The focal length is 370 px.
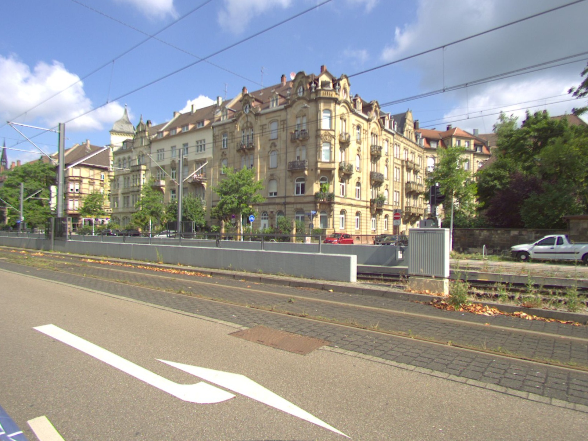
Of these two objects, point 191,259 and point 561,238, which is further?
point 561,238

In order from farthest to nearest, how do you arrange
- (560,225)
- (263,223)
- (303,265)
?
(263,223), (560,225), (303,265)

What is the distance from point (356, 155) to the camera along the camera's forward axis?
46980 mm

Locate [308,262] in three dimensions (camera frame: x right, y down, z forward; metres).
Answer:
(0.36, 1.07, 9.57)

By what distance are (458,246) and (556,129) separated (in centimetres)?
1309

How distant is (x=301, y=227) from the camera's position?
123 ft

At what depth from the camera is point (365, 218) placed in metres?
48.8

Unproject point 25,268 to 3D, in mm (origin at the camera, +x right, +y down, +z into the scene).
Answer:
(-9472, 1625, 12473)

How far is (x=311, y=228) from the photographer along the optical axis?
137 feet

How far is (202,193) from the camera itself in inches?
2116

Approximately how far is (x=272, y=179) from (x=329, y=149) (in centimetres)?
843

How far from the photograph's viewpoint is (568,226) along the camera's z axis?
25.2m

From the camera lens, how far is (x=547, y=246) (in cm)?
2066

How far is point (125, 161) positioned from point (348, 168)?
145 ft

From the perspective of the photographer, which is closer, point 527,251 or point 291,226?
point 527,251

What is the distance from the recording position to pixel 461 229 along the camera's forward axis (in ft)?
88.8

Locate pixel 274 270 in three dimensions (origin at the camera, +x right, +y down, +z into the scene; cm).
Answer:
(-55, 136, 1022)

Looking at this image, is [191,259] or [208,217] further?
[208,217]

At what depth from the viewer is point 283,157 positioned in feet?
146

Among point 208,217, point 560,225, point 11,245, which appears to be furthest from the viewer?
point 208,217

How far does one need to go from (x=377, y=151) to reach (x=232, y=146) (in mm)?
19723

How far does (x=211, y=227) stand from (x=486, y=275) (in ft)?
112

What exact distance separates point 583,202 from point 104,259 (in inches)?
1109
